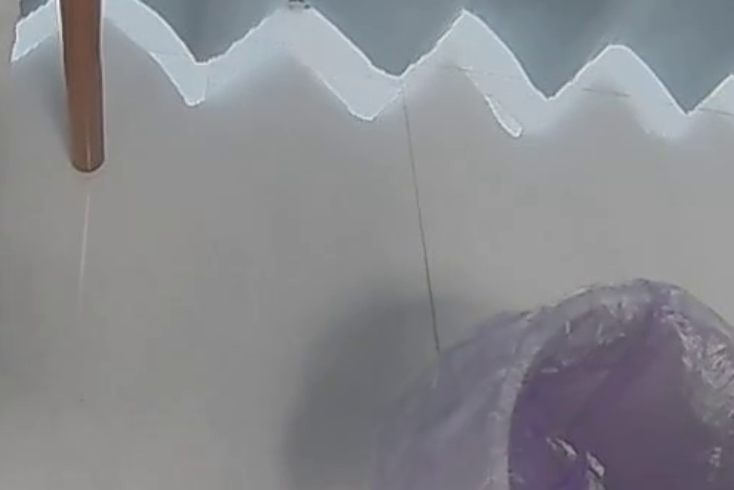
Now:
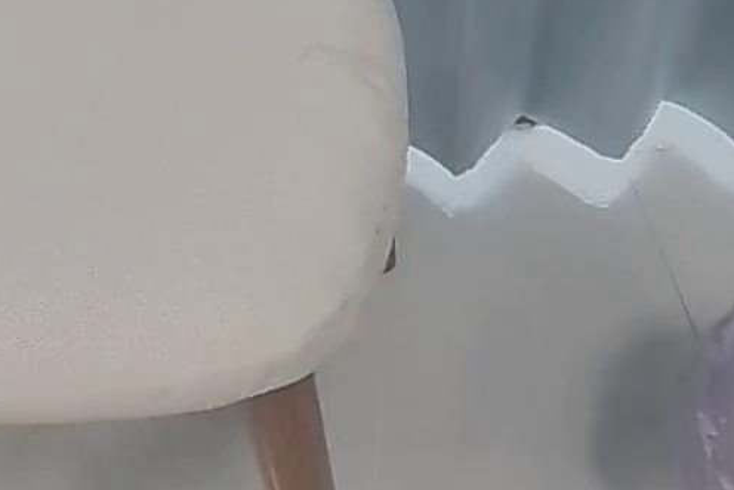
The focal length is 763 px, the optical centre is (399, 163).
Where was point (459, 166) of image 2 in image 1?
[205, 51]
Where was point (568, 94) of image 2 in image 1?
out of view
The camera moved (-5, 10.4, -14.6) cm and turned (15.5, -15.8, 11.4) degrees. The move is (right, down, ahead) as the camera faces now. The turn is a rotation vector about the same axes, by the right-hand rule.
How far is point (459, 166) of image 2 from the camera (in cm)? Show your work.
Same point in image 1: (205, 51)
Lens distortion: small
Corrected for the turn = (205, 51) rotated by (-15.5, 15.8, -11.4) degrees = (422, 278)
Shift in y = 278 - 166 = 112 px
Pixels from centre = 278 - 163 = 115 px
Depth = (focal length * move down - pixels from centre * move ahead) / shift = (763 * 10.4 - 115 * (-14.6)) / 112 = (7935.2 - (-1679)) / 112 = 9614.2 / 112 = 85.8 cm
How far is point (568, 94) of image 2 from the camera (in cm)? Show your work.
Same point in image 1: out of view, so can't triangulate
Depth ~ 87.8 cm
